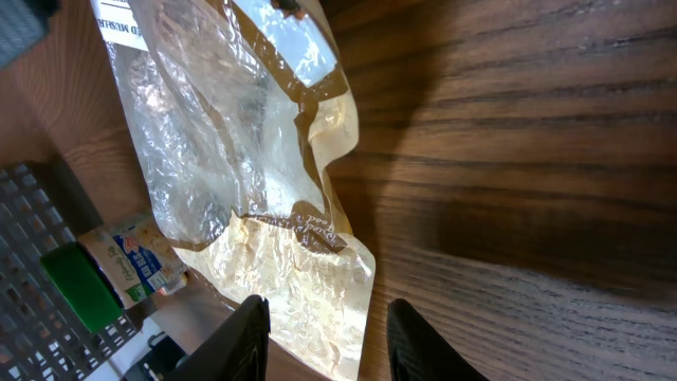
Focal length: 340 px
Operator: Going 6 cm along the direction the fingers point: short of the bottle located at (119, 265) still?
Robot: Yep
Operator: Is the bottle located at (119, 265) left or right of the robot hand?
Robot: Left
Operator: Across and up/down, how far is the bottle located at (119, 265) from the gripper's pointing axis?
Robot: Left: 15.9 cm; down: 8.2 cm
